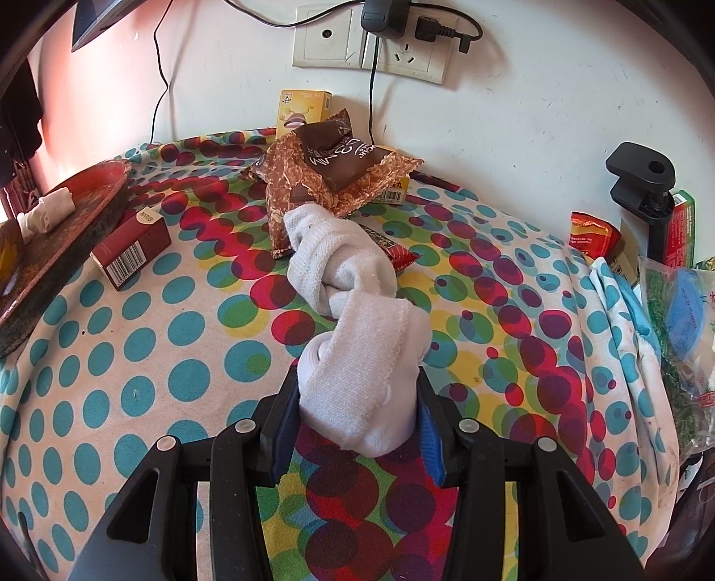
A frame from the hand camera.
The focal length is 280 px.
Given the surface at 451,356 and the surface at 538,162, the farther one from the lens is the surface at 538,162.
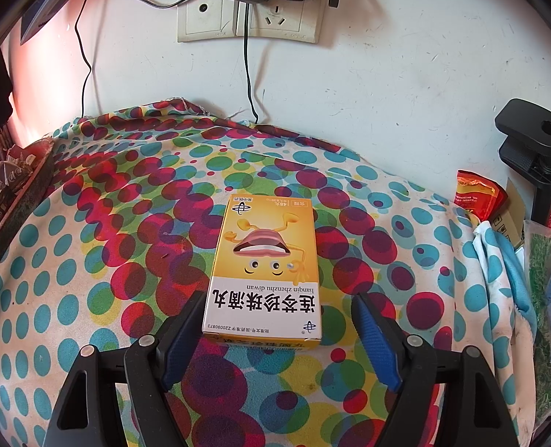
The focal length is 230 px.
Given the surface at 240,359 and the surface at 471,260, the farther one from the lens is the surface at 471,260.
